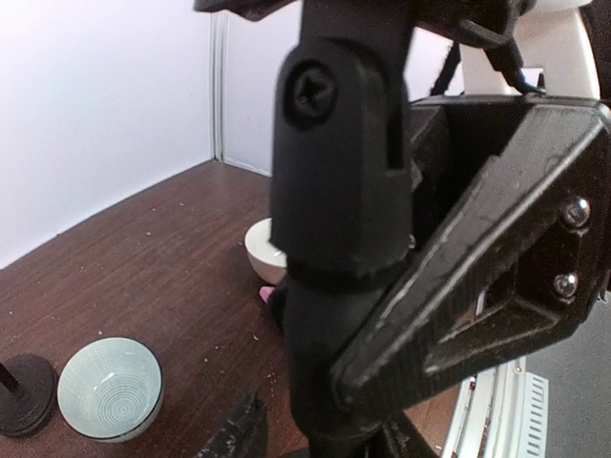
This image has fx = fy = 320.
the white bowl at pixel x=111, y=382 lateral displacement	left 21 cm
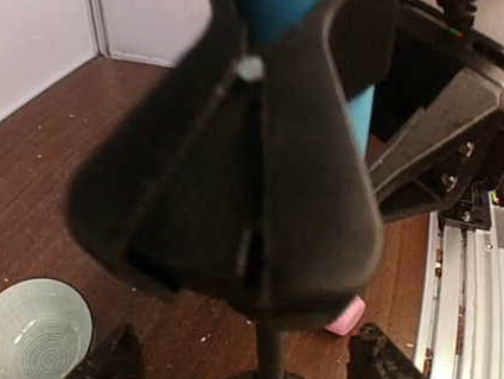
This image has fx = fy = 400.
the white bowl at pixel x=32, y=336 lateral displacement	left 19 cm
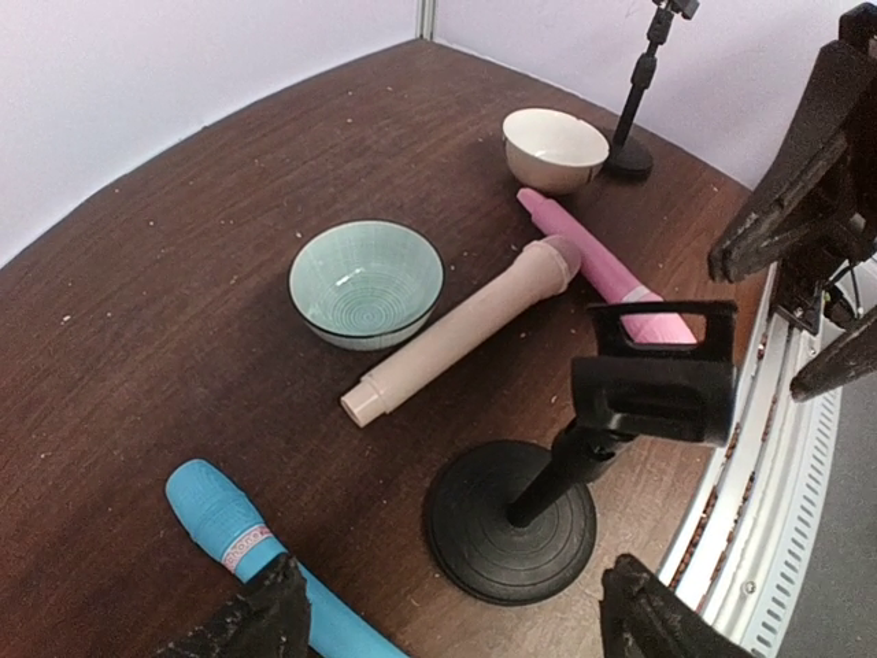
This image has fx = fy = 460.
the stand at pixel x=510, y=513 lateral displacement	right 4 cm
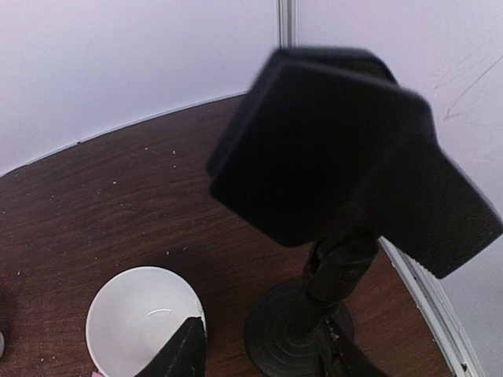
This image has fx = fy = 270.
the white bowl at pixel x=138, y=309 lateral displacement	left 12 cm
